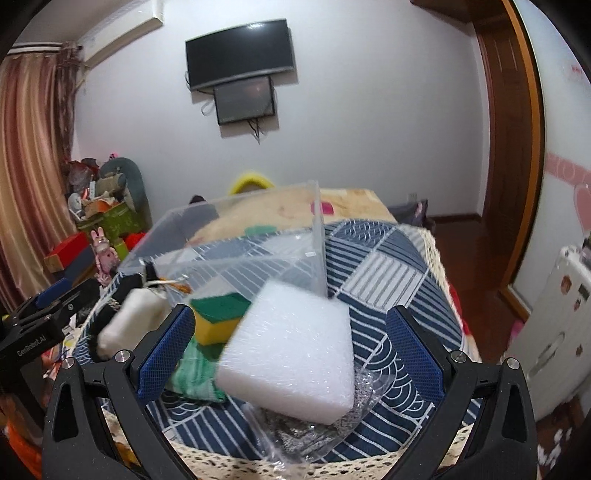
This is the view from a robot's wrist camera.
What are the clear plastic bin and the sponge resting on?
A table with a blue and white patterned cloth

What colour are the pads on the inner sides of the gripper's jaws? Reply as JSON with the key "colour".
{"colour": "blue"}

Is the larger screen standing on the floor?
No, the larger screen is mounted up on the wall.

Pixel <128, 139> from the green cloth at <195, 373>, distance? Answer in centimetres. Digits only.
198.7

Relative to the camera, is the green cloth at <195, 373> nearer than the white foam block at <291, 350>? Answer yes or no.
no

